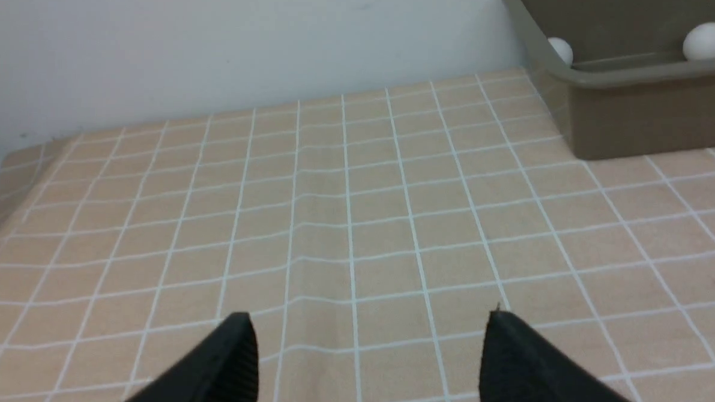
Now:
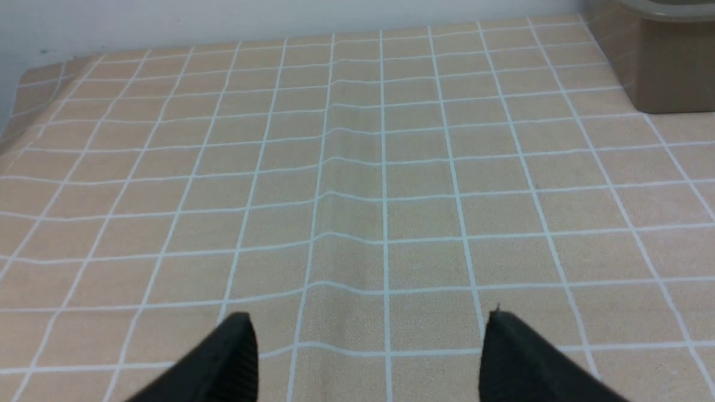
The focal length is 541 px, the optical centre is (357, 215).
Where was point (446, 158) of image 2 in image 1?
[406, 215]
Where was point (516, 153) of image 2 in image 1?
[468, 206]
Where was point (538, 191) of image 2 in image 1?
[489, 242]
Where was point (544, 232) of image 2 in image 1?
[495, 280]
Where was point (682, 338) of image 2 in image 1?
[619, 370]
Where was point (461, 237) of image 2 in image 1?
[422, 290]
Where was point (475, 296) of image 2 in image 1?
[436, 346]
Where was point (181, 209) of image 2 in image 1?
[162, 284]
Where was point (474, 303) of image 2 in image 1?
[435, 353]
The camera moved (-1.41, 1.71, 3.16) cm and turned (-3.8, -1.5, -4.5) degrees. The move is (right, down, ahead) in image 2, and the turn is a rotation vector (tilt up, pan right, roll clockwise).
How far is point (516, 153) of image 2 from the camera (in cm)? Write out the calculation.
Match in image 1: (468, 206)
Lens distortion: small
With the camera's turn undone = (468, 206) rotated by (3.8, 1.5, 4.5) degrees = (485, 179)
Shift in x = 485 − 516 = -31 px
Pixels from centre = 485 − 357 = 128 px
Depth = (focal length × move right − pixels from centre × move ahead) / shift = (541 × (-1.41) − 128 × 3.16) / (-31) = (-762.81 − 404.48) / (-31) = -1167.29 / (-31) = 37.7 cm
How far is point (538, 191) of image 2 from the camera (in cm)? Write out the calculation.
Match in image 1: (489, 242)
Lens distortion: small
With the camera's turn undone = (489, 242) rotated by (3.8, 1.5, 4.5) degrees = (503, 217)
Shift in x = 503 − 538 = -35 px
Pixels from centre = 503 − 357 = 146 px
Depth = (focal length × move right − pixels from centre × move ahead) / shift = (541 × (-1.41) − 146 × 3.16) / (-35) = (-762.81 − 461.36) / (-35) = -1224.17 / (-35) = 35.0 cm
